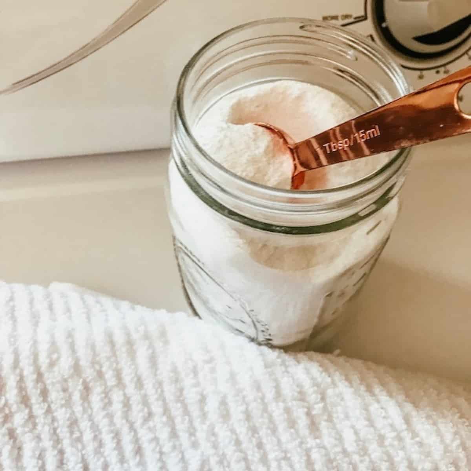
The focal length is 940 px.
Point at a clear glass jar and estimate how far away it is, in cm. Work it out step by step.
Pixel: (273, 228)
Endpoints: (268, 343), (292, 18)
Size in pixels = sqrt((292 - 268)^2 + (343 - 18)^2) = 326 px
Real size ≈ 11.6 cm
Depth = focal length * real size / size in pixels = 940 * 11.6 / 326 = 33.4 cm
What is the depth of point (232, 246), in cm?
32.2
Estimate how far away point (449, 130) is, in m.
0.268
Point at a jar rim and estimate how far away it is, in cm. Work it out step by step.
Pixel: (265, 188)
Endpoints: (174, 105), (408, 92)
Size in pixels = sqrt((408 - 174)^2 + (105 - 92)^2) = 234 px
Real size ≈ 7.8 cm
Depth = focal length * real size / size in pixels = 940 * 7.8 / 234 = 31.3 cm
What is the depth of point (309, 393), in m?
0.325
